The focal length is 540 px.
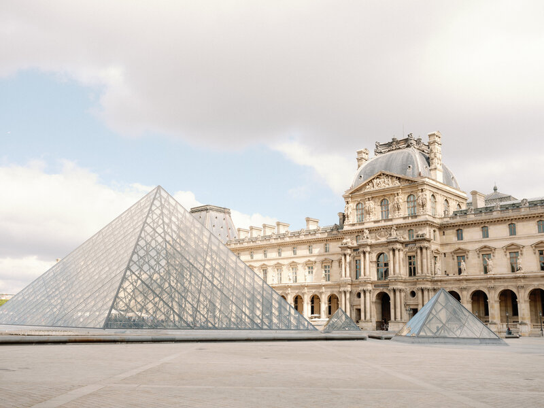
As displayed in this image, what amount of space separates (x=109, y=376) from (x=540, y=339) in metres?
34.0

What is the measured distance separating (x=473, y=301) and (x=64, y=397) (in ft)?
168

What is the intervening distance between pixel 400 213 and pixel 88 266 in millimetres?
33323

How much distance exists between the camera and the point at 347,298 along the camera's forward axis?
192ft

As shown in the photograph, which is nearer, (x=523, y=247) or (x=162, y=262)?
(x=162, y=262)

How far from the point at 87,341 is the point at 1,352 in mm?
5144

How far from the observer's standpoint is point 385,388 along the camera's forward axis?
382 inches

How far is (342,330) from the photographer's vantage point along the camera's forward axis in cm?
3734

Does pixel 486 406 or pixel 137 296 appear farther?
pixel 137 296

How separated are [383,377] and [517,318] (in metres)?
43.7

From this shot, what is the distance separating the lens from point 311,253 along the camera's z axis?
216 ft

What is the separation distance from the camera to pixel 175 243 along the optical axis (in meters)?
32.4

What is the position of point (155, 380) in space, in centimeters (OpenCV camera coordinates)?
(-222, 336, 1023)

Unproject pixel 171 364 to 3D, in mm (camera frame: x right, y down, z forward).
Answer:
(-2485, 3985, 13328)

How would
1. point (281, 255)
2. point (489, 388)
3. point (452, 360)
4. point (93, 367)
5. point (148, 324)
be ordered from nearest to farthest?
1. point (489, 388)
2. point (93, 367)
3. point (452, 360)
4. point (148, 324)
5. point (281, 255)

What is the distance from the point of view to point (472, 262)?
2062 inches

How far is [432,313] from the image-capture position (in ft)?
89.8

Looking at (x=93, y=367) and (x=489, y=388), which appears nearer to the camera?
(x=489, y=388)

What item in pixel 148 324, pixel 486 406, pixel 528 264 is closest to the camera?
pixel 486 406

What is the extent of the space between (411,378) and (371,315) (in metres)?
46.0

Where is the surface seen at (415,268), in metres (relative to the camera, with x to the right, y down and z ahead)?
(14.36, 6.41, 53.69)

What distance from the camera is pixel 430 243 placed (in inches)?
2099

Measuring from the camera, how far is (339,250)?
6300 centimetres
